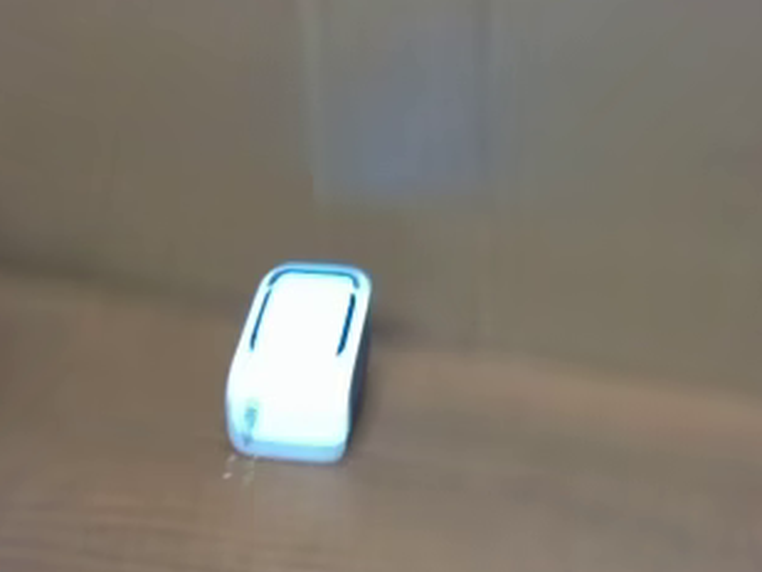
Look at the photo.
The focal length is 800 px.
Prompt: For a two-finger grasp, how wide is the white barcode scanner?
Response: 9.5 centimetres

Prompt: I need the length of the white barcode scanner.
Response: 15.7 centimetres

